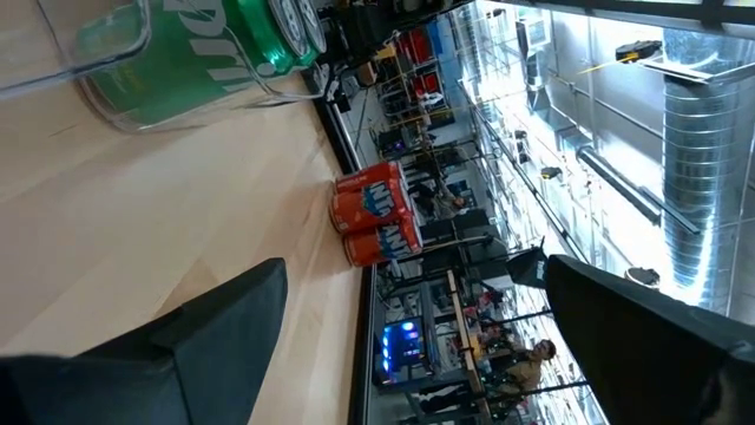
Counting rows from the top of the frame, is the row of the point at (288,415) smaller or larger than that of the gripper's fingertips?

larger

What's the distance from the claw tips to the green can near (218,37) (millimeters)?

193 mm

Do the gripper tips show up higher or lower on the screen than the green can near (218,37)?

lower

